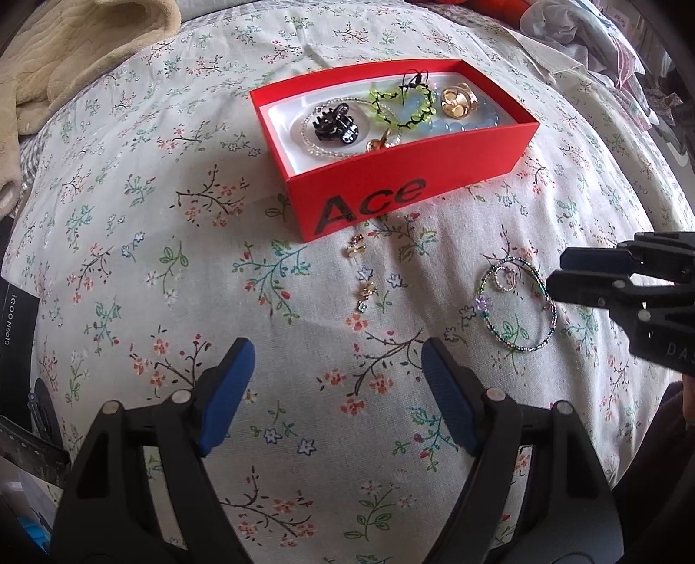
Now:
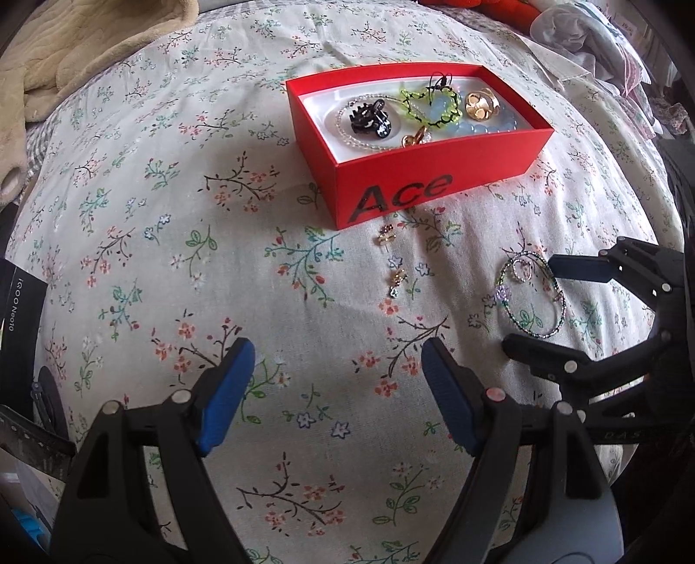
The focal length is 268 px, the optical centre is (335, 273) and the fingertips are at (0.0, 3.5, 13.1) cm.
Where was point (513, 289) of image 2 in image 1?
[495, 299]
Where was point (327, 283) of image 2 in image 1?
[293, 299]
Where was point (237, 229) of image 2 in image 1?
[207, 245]
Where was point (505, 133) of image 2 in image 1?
[483, 130]
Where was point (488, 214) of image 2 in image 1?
[467, 218]
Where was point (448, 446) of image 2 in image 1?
[421, 465]
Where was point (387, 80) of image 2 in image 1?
[358, 82]
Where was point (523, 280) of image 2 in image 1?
[505, 290]
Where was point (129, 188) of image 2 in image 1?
[110, 205]
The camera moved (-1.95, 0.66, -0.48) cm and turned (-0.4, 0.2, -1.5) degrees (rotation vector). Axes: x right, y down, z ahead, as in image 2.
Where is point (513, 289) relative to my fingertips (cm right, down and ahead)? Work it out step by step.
Same point in image 1: (495, 299)
Lens distortion: too large to triangulate
Estimated depth ≈ 14.0 cm
Right of the camera ≈ 11.1 cm
Down from the camera ≈ 1.0 cm
Offset = (right, down, depth) - fingertips = (11.1, 1.0, 14.0) - (0.0, 3.5, 13.1) = (11.1, -2.5, 0.9) cm
Between the fingers? no
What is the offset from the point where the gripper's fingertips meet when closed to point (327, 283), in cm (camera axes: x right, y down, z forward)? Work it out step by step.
Same point in image 1: (293, 299)
Lens distortion: small
Without the rotation = (293, 299) rotated by (0.4, -0.2, 1.5) degrees = (291, 296)
Disparity in x = 291 - 327 = -36 px
Pixels from centre = 291 - 335 = -44 px
Depth = (focal length · move right - pixels from centre · move ahead) / disparity = (268 · (-1.95) - (-44) · (-0.48)) / (-36) = (-522.6 - 21.12) / (-36) = -543.72 / (-36) = 15.1 cm
Right of the camera = (x - centre x) · depth / focal length = (327 - 335) · 15.1 / 268 = -0.5 cm
Down from the camera = (y - centre y) · depth / focal length = (283 - 273) · 15.1 / 268 = 0.6 cm
Offset = (right, down, depth) - fingertips = (-0.5, 0.6, 15.1) - (0.0, 3.5, 13.1) = (-0.5, -2.9, 2.0) cm
Between the fingers? no
